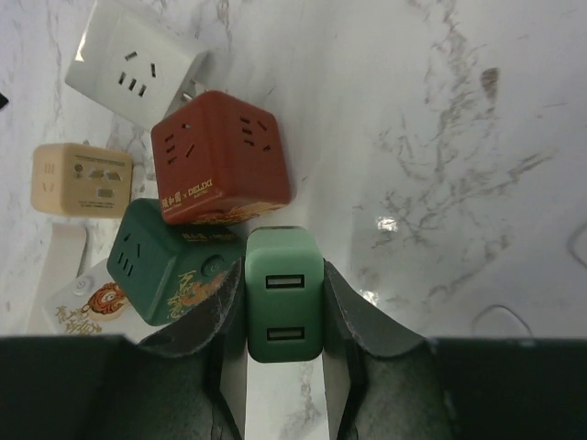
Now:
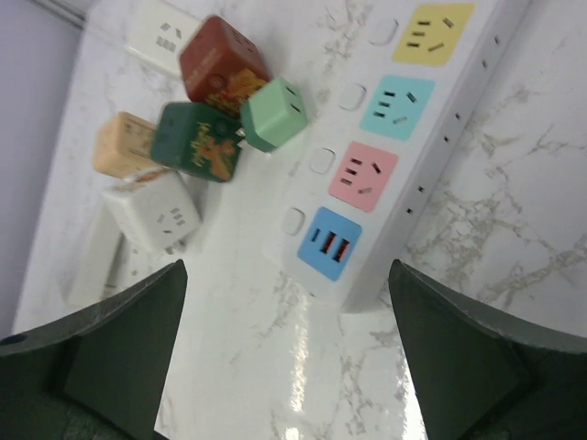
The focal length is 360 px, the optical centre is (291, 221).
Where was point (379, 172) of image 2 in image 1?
out of view
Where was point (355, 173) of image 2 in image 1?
out of view
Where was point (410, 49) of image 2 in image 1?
hidden
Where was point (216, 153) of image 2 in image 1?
[203, 293]
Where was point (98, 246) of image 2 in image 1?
[48, 284]
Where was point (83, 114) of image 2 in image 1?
[18, 35]
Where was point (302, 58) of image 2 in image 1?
[346, 187]
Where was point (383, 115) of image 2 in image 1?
out of view
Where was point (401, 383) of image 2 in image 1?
out of view
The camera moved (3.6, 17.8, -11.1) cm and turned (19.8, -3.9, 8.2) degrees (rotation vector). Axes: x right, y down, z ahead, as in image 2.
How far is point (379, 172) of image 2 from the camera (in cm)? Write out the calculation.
Match in image 1: out of view, so can't triangulate
Depth ≈ 19.2 cm
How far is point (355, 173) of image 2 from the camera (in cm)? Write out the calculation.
Match in image 1: out of view, so can't triangulate
Depth ≈ 20.2 cm
